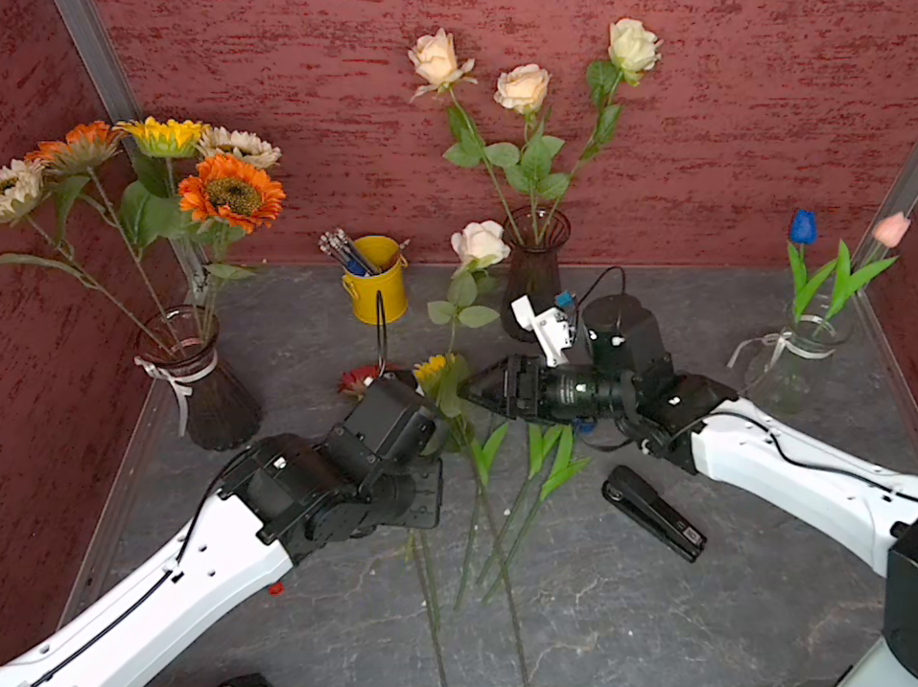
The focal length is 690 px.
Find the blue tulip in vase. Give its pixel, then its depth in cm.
(803, 223), 88.3 cm
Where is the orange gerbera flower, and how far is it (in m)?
(87, 146), 0.746 m
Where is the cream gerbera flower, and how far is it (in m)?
(218, 140), 0.798 m
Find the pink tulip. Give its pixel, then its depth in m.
(851, 277), 0.920 m
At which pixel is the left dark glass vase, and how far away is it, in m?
(179, 342), 0.905 m
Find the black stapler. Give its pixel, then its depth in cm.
(623, 488), 91.9 cm
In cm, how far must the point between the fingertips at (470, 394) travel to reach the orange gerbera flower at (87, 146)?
49.2
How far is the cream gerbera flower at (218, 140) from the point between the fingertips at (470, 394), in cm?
41.2
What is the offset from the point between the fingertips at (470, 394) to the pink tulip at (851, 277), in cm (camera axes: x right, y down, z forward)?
49.9, -14.3, 13.7
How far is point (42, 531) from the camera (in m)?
0.86
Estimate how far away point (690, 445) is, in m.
0.61
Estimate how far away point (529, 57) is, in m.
0.95
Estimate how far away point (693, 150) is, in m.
1.08
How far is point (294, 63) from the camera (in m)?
0.97
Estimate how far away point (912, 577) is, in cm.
44.8
